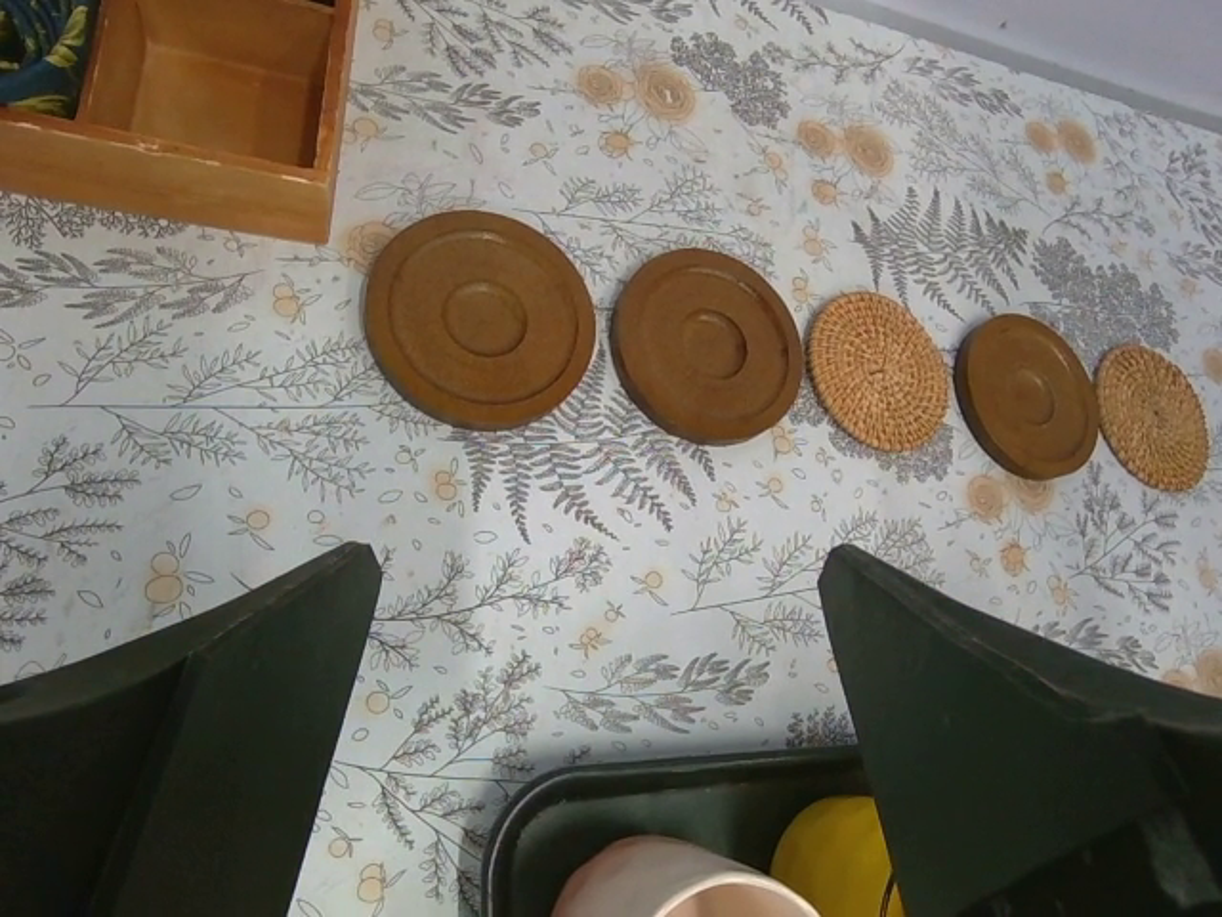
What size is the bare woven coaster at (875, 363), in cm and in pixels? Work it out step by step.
Actual span ~ 9.8 cm
Edges: (834, 300), (920, 444)
Span in the image = sqrt((920 - 834)**2 + (444 - 300)**2) = 168 px
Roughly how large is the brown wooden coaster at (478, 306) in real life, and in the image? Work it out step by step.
Actual span ~ 10.8 cm
Edges: (365, 320), (594, 320)
Span in the image = 594 - 365 = 229 px
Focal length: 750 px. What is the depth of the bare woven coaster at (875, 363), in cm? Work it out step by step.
Distance = focal length * actual span / span in the image = 750 * 9.8 / 168 = 43.8 cm
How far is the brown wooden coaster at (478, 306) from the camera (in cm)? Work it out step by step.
Distance = focal length * actual span / span in the image = 750 * 10.8 / 229 = 35.4 cm
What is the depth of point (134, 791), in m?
0.075
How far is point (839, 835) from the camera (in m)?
0.304
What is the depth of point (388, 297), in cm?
33.7
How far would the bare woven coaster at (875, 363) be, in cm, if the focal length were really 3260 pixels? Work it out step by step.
Distance = focal length * actual span / span in the image = 3260 * 9.8 / 168 = 190.2 cm
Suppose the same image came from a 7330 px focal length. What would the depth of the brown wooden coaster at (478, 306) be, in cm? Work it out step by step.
Distance = focal length * actual span / span in the image = 7330 * 10.8 / 229 = 345.7 cm
